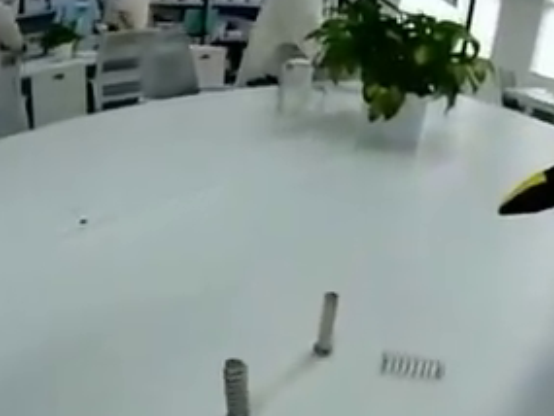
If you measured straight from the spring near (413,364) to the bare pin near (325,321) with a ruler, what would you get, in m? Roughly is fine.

roughly 0.09 m

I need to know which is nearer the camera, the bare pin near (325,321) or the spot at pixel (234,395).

the spot at pixel (234,395)

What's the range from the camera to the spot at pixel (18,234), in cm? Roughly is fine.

roughly 48 cm

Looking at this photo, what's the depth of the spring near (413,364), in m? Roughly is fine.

roughly 0.31 m

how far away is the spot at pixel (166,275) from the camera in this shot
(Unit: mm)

roughly 414 mm

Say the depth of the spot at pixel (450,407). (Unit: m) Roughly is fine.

roughly 0.27 m

